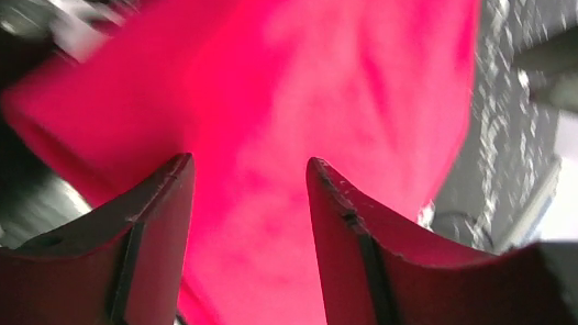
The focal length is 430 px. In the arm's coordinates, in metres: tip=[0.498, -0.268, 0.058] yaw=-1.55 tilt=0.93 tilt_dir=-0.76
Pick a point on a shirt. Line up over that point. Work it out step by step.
Shirt: at (343, 41)
Spot straight below the gripper: (221, 153)
Offset right in the picture ≈ 0.068 m
Offset up in the picture ≈ 0.038 m
Picture right, in the arm's axes = (cos(yaw), sin(yaw)) = (cos(-1.55), sin(-1.55)) = (0.021, -1.000)
Picture up, in the arm's axes = (-sin(yaw), cos(yaw)) = (1.000, 0.021)
Move = offset right × picture right + offset up × picture up = 0.068 × (0.021, -1.000) + 0.038 × (1.000, 0.021) = (0.039, -0.067) m
New position = tip + move = (0.498, -0.268) + (0.039, -0.067) = (0.537, -0.335) m
Length of the move = √(0.039² + (-0.067)²) = 0.078 m
Lined up before moving (within 0.02 m)? 0.078 ≥ 0.02, so no
